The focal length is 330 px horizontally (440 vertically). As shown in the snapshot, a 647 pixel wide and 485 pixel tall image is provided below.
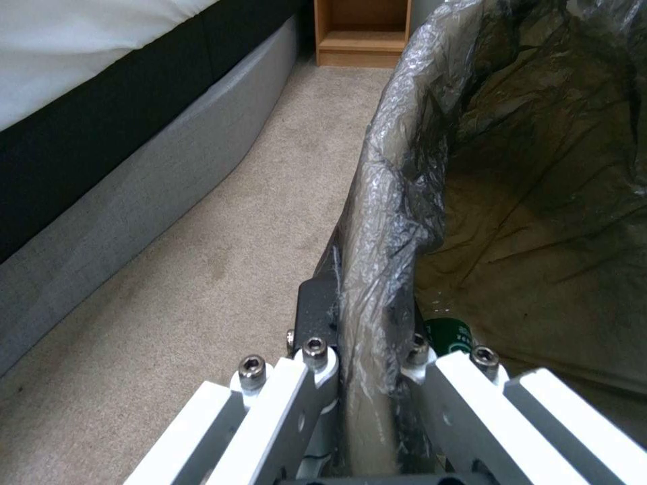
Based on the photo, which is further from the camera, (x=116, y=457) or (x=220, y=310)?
(x=220, y=310)

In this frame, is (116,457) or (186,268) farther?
(186,268)

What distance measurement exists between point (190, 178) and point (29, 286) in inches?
14.53

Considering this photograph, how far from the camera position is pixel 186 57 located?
74.7 cm

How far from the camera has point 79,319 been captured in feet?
1.961

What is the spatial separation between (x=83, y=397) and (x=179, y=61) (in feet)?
1.755

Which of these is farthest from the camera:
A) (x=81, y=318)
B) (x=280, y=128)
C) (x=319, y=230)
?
(x=280, y=128)

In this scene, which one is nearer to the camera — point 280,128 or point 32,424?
point 32,424

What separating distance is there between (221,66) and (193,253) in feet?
1.339

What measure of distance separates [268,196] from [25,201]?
47.3cm

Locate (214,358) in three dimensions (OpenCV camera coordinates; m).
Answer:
(-0.183, 0.144, 0.558)

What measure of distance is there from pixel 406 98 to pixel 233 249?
2.078 feet

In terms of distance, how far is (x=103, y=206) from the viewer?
591 mm

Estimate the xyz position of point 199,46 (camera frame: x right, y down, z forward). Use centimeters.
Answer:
(-29.4, -35.9, 78.5)

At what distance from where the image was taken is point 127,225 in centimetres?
65.3

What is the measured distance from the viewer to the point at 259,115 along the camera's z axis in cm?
106.1

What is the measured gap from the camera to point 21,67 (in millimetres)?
409

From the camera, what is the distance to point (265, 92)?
1096mm

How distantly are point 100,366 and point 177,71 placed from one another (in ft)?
1.570

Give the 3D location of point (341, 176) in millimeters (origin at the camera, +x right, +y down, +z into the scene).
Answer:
(50, -139, 884)

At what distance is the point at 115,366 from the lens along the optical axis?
1.786 ft

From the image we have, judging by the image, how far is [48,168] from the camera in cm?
48.9

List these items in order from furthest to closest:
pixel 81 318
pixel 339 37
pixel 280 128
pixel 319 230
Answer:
pixel 339 37 → pixel 280 128 → pixel 319 230 → pixel 81 318
